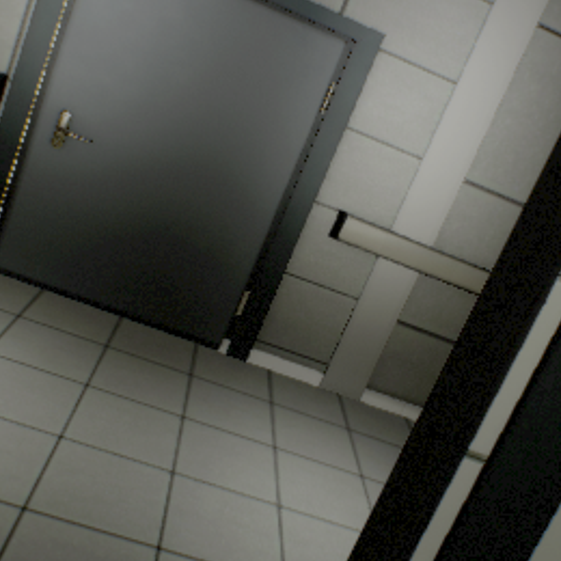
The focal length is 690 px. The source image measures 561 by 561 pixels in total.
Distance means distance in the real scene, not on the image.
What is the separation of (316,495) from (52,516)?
1.29m

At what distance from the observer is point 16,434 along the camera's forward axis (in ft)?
9.46

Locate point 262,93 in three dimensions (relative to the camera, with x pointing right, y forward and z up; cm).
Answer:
(-10, 403, 110)

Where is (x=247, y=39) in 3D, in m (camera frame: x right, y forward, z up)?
(-0.19, 3.94, 1.38)

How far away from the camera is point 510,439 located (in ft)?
3.69

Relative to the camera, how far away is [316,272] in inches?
173

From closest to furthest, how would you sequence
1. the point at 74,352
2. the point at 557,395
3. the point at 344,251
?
1. the point at 557,395
2. the point at 74,352
3. the point at 344,251

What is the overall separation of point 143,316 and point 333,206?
138 centimetres

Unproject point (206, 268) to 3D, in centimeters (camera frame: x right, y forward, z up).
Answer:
(-46, 433, 8)

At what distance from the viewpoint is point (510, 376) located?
3.65 feet

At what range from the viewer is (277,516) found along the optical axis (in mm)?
3055

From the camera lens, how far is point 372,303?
14.6ft

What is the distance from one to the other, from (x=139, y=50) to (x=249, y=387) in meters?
2.06

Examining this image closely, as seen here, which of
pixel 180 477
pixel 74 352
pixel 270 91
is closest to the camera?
pixel 180 477

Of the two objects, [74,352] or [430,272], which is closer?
[74,352]

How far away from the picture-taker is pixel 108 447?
305 centimetres

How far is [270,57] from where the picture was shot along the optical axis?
3.97m

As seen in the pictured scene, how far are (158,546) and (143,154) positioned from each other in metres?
2.33

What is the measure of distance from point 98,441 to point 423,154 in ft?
8.19

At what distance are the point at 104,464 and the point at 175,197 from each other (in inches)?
70.7

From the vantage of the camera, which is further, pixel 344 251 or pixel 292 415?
pixel 344 251

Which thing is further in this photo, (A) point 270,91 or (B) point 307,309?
(B) point 307,309

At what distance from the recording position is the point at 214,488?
3.07 metres
